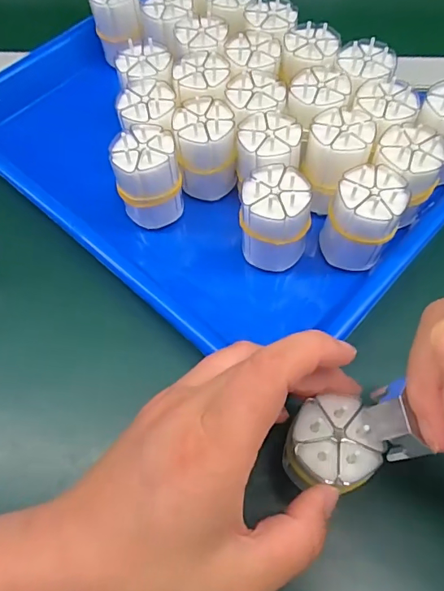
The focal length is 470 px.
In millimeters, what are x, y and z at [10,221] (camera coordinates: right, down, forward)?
(-150, -53, 330)

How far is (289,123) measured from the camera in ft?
0.915

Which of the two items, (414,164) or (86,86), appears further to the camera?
(86,86)

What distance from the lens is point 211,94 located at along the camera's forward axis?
0.294m

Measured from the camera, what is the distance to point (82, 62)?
39.3 cm

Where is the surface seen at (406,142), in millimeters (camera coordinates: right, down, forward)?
(106, -88, 268)

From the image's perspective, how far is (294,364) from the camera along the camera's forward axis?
0.173 meters

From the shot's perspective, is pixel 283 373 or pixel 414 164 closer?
pixel 283 373

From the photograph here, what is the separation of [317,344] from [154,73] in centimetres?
22.5

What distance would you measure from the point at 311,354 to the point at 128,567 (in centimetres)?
9.8

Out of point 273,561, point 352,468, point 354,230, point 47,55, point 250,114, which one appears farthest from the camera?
point 47,55

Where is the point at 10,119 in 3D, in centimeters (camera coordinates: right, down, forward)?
(-17.0, -14.1, 37.4)

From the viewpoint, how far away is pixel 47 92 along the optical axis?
0.390 metres

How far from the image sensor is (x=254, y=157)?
0.887ft

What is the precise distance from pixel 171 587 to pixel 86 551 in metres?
0.034

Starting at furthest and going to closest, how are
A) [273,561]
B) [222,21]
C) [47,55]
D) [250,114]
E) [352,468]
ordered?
[47,55] > [222,21] > [250,114] > [352,468] > [273,561]

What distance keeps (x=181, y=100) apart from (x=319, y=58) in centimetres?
9.8

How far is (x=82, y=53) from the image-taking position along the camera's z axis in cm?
38.7

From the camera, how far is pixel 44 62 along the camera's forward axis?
1.235 feet

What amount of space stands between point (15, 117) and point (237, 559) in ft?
1.188

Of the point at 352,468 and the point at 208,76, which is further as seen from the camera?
the point at 208,76

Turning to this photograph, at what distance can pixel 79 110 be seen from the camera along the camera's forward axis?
40.7 centimetres

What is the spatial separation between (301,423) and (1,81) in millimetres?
342
